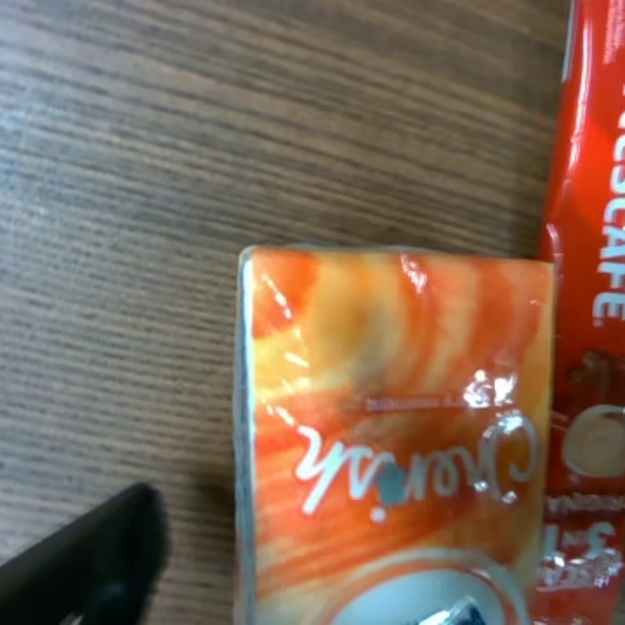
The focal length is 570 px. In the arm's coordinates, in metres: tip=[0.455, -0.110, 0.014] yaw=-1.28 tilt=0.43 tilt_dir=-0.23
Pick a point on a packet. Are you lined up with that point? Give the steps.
Packet: pixel (394, 339)
Where the gripper would land: (393, 513)
Offset right in the picture ≈ -0.002 m
Offset up in the picture ≈ 0.031 m
Picture right, in the arm's axes = (cos(yaw), sin(yaw)) = (cos(-1.28), sin(-1.28)) = (0.287, -0.958)
Picture up, in the arm's axes = (-sin(yaw), cos(yaw)) = (0.958, 0.287)
Move = offset right × picture right + offset up × picture up = -0.002 × (0.287, -0.958) + 0.031 × (0.958, 0.287) = (0.029, 0.011) m
Goal = tip + move = (0.455, -0.110) + (0.029, 0.011) = (0.484, -0.099) m
Length of the move = √(0.029² + 0.011²) = 0.031 m
Lined up (within 0.02 m)? 0.031 ≥ 0.02, so no
